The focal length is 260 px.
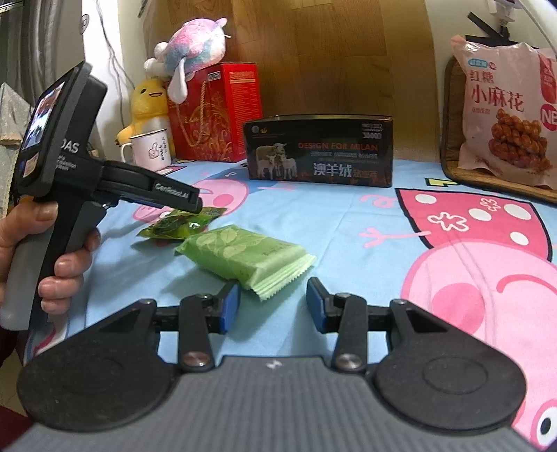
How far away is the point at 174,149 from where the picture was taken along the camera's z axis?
1.929 ft

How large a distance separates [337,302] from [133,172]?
0.478ft

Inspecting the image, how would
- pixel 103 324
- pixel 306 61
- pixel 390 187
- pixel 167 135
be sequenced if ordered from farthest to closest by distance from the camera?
pixel 167 135
pixel 306 61
pixel 390 187
pixel 103 324

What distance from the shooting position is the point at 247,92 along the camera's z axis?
467 millimetres

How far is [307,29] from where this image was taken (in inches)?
15.75

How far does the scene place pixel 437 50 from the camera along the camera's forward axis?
1.020 ft

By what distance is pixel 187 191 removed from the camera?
0.654ft

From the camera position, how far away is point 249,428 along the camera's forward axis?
0.120ft

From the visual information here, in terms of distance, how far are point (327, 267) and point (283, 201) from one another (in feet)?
0.413

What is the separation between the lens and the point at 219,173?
1.393 feet

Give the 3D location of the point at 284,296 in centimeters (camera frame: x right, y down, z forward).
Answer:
(0.8, 4.6, 16.2)

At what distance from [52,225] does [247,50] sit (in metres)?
0.544

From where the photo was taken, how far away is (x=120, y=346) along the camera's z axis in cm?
5.5

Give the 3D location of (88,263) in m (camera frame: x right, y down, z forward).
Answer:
(-0.139, 0.029, 0.159)

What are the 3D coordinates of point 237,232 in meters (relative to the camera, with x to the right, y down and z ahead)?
(-0.024, 0.006, 0.175)

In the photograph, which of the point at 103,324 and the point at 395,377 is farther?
the point at 103,324

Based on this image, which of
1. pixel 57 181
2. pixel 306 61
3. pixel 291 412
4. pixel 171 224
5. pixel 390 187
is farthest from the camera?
pixel 306 61

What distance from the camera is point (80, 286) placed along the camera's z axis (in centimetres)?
15.4

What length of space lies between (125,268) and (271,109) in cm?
45.9

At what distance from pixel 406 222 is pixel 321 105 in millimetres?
351

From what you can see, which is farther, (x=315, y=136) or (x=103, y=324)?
(x=315, y=136)

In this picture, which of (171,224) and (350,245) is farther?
(171,224)

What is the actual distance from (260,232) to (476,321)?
0.194 meters
